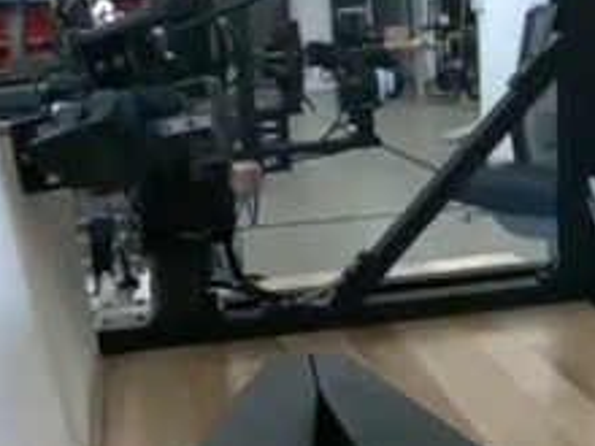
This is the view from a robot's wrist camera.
Prompt: What's nearer the camera in this picture, the spot at 258,285 or the spot at 412,444? Answer in JSON.
Response: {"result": "spot at 412,444"}

Prompt: what is distance of the spot at 209,295 to the camera
Give it in inches. Answer in JSON.
Response: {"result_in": 30.5}

Prompt: In this photo, does the spot at 144,420 lie less than 10 in from the point the shot was taken from? Answer in JSON.
Response: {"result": false}

